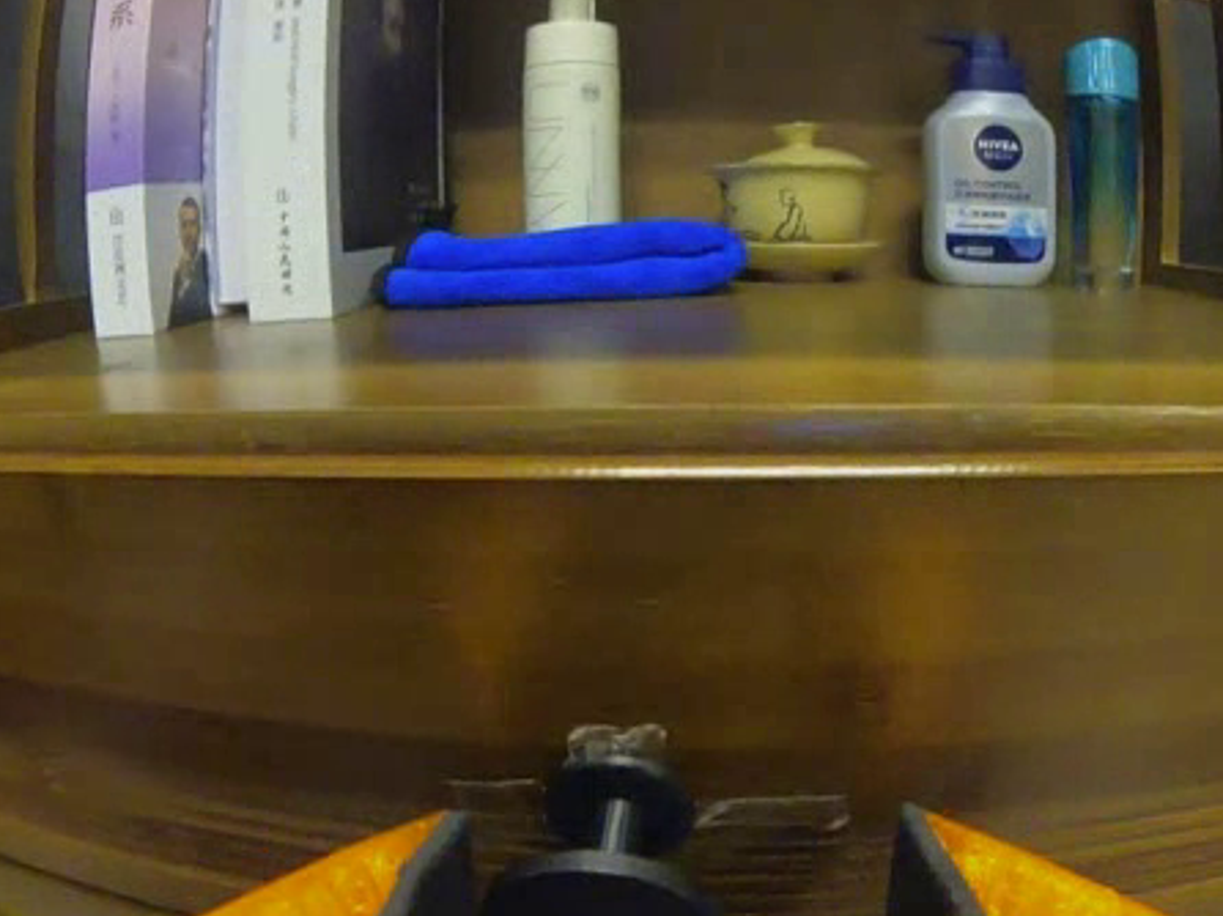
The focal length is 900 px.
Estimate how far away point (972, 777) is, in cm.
16.4
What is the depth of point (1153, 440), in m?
0.15
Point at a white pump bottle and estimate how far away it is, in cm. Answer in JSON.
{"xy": [571, 86], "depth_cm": 35.9}
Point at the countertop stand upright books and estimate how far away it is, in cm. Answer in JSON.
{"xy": [297, 72], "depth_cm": 27.5}
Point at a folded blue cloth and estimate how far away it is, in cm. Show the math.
Position in the image: (563, 264)
Edge pixels: (386, 272), (745, 255)
Size in pixels = √((745 - 386)² + (272 - 255)²) = 359 px
True size ≈ 13.8 cm
Distance from the camera = focal length × true size / size in pixels = 900 × 13.8 / 359 = 34.6 cm
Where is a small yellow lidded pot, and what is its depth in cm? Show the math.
Position in the image: (799, 196)
Edge pixels: (722, 204), (870, 198)
Size in pixels = √((870 - 722)² + (204 - 198)²) = 148 px
True size ≈ 6.8 cm
Distance from the camera = focal length × true size / size in pixels = 900 × 6.8 / 148 = 41.4 cm
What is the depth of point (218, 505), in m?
0.15
